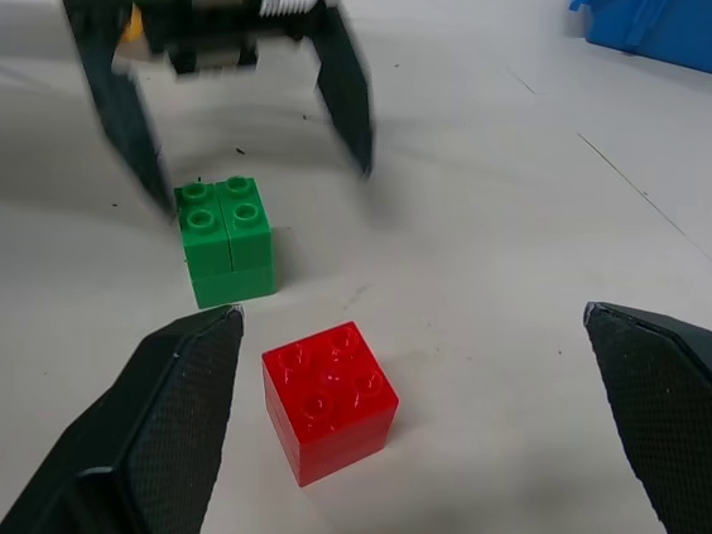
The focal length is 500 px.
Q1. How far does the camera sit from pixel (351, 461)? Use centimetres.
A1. 15.4

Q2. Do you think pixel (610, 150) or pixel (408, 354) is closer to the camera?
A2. pixel (408, 354)

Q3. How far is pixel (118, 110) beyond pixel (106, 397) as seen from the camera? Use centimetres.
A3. 10.6

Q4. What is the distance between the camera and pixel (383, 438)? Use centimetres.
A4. 15.1

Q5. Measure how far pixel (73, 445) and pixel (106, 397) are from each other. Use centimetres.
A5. 0.7

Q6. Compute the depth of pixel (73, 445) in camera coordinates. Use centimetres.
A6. 6.0

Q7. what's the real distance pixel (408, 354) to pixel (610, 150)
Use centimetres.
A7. 20.9

